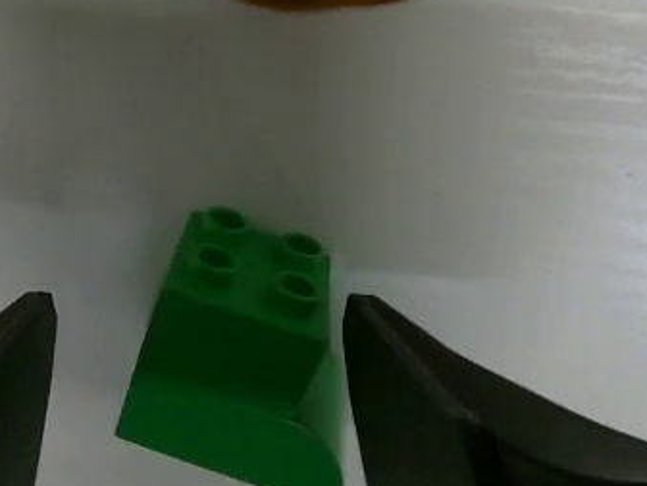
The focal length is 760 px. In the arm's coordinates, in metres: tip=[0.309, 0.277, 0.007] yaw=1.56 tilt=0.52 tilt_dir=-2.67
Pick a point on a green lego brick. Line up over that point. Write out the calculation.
Green lego brick: pixel (233, 392)
Where the gripper would land: (198, 308)
Gap right in the image ≈ 0.011 m
Gap up in the image ≈ -0.006 m
Image right, in the arm's axes = (cos(yaw), sin(yaw)) = (cos(1.56), sin(1.56)) = (0.011, 1.000)
Image up, in the arm's axes = (-sin(yaw), cos(yaw)) = (-1.000, 0.011)
Move = gap right · image right + gap up · image up = 0.011 · (0.011, 1.000) + (-0.006) · (-1.000, 0.011) = (0.006, 0.011) m
New position = tip + move = (0.309, 0.277) + (0.006, 0.011) = (0.315, 0.288) m
Distance to move = √(0.006² + 0.011²) = 0.013 m
Lined up to begin with (within 0.02 m)? 0.013 < 0.02, so yes
